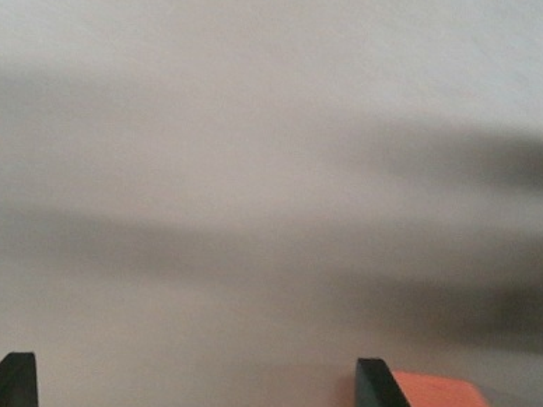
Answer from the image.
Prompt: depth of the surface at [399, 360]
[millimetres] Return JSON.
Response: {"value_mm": 333}

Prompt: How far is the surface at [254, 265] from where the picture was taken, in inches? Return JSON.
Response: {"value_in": 12.4}

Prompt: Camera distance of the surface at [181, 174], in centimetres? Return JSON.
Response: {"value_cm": 30.1}

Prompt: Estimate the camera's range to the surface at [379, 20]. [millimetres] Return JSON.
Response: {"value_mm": 284}

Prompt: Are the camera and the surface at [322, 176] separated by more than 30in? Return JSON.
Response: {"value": false}

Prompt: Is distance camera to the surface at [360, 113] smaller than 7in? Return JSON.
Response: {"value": false}

